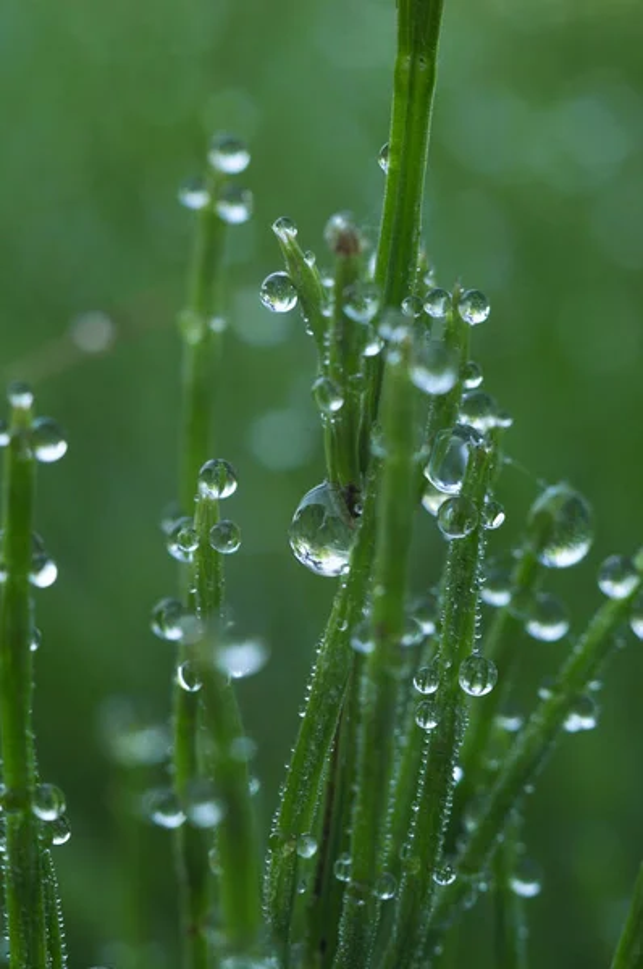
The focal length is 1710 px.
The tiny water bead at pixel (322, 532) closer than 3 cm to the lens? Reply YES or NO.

NO.

